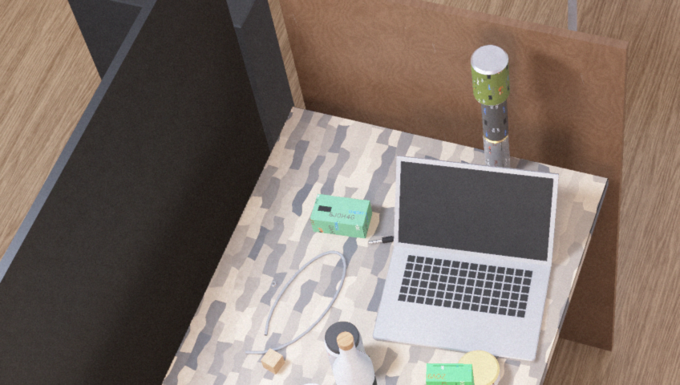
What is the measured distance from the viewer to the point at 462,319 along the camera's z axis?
3018 millimetres

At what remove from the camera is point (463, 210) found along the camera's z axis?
306.3cm

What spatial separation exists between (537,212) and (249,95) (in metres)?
0.772

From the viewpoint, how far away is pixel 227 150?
336.1 cm

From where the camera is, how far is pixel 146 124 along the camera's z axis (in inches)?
115.44

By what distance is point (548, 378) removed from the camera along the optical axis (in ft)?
12.928

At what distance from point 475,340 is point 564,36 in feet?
2.079

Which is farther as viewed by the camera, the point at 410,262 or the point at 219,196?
the point at 219,196

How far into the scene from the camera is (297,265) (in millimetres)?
3155

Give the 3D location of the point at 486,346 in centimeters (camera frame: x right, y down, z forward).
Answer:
(29.4, 30.8, 297.7)

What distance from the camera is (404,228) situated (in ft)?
10.215

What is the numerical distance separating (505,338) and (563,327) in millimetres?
1003

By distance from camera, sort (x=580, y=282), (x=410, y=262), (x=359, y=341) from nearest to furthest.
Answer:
(x=359, y=341) < (x=410, y=262) < (x=580, y=282)

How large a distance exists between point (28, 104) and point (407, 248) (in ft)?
6.480

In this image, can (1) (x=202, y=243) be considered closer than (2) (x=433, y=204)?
No

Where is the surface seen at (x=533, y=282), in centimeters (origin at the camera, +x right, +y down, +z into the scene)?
(39.8, 18.5, 304.4)

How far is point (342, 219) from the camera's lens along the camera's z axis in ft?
10.309
